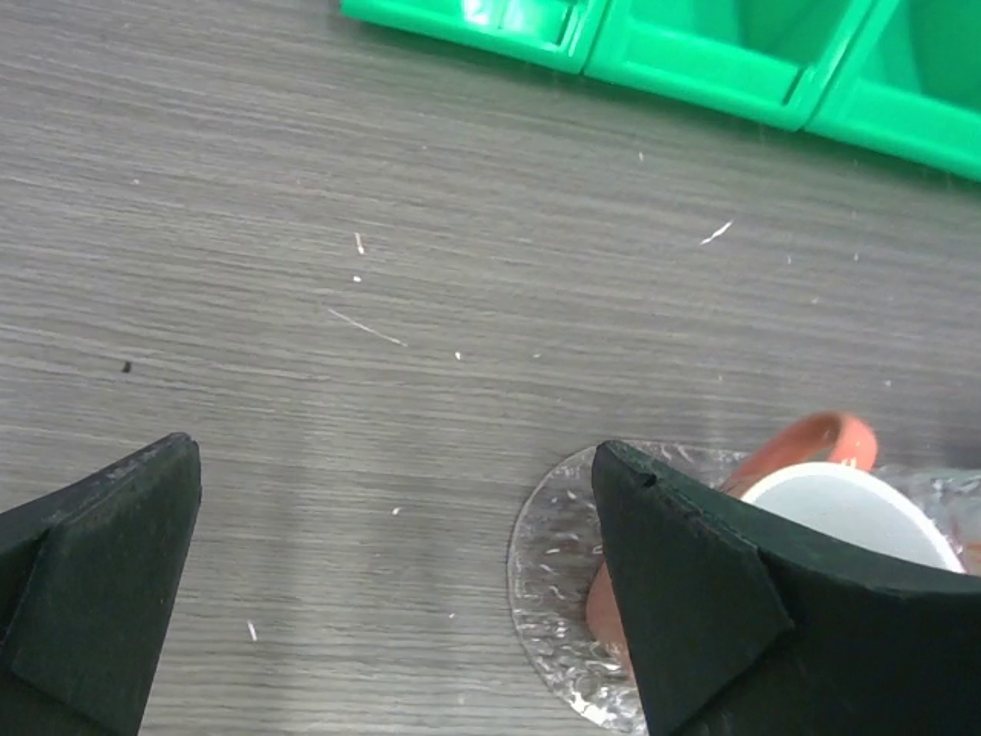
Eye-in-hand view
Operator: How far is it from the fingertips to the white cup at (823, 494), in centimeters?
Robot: It measures 13.1 cm.
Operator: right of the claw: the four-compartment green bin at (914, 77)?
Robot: Yep.
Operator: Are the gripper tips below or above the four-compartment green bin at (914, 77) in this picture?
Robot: The gripper tips appear below the four-compartment green bin at (914, 77) in the picture.
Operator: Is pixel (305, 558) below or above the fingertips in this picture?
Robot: In the picture, pixel (305, 558) is below the fingertips.
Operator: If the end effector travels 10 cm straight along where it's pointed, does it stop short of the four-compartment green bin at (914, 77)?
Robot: Yep.
